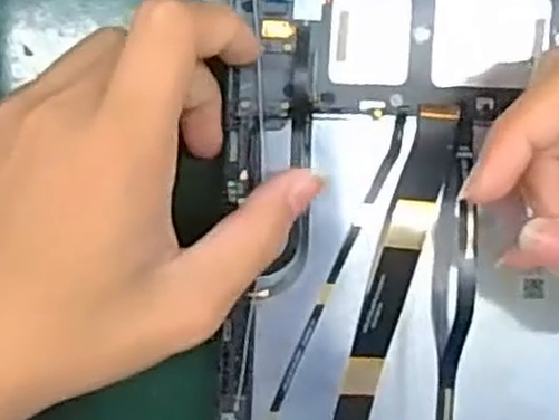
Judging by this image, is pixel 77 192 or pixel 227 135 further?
pixel 227 135

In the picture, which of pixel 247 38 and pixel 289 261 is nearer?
pixel 247 38

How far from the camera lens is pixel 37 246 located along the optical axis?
23.9cm

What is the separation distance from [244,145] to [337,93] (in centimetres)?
4.0

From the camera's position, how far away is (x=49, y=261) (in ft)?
0.784

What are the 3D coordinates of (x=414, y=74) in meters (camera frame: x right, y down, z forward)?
(0.050, -0.050, 0.298)

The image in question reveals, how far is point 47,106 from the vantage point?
24.8 centimetres

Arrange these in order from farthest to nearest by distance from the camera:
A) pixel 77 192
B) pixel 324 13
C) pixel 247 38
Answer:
1. pixel 324 13
2. pixel 247 38
3. pixel 77 192

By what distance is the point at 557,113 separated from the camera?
0.778 ft

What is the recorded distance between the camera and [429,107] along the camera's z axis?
0.297 metres

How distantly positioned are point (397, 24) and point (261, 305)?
11.7cm

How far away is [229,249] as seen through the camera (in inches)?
10.62

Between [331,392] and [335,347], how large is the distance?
0.059ft

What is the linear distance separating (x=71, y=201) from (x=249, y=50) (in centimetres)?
7.8

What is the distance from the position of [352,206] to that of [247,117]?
5.2cm

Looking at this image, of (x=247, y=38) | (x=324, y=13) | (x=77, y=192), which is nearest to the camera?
(x=77, y=192)

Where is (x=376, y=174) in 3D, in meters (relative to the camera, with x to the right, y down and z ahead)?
(0.036, -0.013, 0.301)

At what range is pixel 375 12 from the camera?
297mm

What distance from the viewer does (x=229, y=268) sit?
27.0 cm

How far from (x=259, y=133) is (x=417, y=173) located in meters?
0.061

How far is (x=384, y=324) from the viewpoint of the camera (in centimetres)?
30.8

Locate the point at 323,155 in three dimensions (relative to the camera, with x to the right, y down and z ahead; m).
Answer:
(0.016, -0.020, 0.302)

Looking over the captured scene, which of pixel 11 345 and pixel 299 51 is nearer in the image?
pixel 11 345
